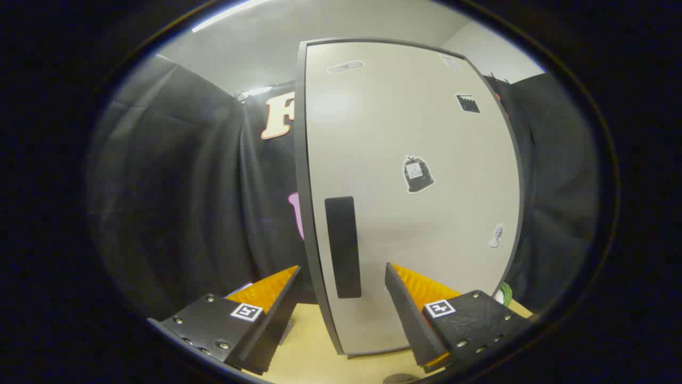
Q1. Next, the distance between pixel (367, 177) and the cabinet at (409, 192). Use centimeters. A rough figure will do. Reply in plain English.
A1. Close to 6cm.

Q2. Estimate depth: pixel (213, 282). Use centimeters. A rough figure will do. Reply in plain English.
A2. Its depth is about 50cm.

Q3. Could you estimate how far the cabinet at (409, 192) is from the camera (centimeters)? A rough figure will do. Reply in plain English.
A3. It's roughly 21cm from the lens.

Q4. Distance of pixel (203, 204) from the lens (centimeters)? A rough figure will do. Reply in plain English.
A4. Approximately 55cm.

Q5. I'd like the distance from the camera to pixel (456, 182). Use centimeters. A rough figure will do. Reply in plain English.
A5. Somewhere near 20cm.

